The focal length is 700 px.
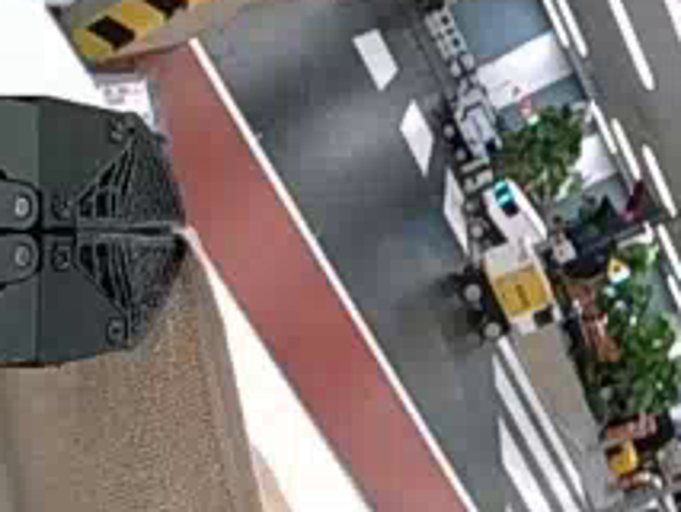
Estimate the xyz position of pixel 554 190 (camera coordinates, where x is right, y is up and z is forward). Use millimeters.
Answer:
(2812, 858, 8814)

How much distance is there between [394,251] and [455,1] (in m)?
10.38

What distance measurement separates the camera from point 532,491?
191.38 inches

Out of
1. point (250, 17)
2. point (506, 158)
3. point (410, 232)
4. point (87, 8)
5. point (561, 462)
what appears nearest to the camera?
point (87, 8)

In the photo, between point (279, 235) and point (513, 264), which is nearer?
point (279, 235)

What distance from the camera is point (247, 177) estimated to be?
284.2 centimetres

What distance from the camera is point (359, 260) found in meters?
3.67

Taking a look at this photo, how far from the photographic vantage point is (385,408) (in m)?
3.08

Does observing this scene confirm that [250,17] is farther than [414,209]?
No

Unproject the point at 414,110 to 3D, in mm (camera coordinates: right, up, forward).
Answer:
(865, 1689, 7944)

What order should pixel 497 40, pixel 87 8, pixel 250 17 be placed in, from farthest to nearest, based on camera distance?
pixel 497 40 → pixel 250 17 → pixel 87 8

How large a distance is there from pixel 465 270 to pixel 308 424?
5457mm

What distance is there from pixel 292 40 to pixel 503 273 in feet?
8.16

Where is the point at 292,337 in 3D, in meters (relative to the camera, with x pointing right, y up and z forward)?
(-0.165, -0.294, 2.557)

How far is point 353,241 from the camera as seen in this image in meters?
3.75

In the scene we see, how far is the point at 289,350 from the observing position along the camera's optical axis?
2.49 m

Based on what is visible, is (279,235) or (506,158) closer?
(279,235)

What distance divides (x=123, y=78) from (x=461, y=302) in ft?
13.31

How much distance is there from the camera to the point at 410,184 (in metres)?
5.90

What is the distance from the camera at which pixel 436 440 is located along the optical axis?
3.54m

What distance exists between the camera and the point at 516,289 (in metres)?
5.55

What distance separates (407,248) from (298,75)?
54.49 inches

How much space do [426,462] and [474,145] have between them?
22.125 ft
